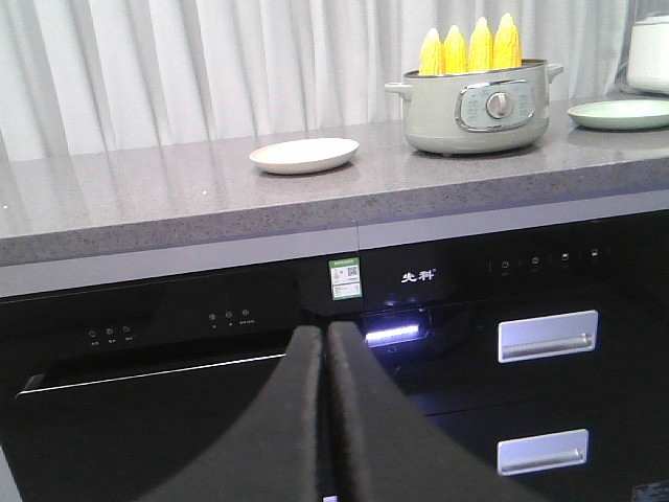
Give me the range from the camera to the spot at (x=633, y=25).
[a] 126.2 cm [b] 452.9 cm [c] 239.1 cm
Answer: [a] 126.2 cm
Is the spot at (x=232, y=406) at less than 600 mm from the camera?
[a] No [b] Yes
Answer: [a] No
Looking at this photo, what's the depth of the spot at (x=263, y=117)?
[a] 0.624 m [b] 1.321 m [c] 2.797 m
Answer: [b] 1.321 m
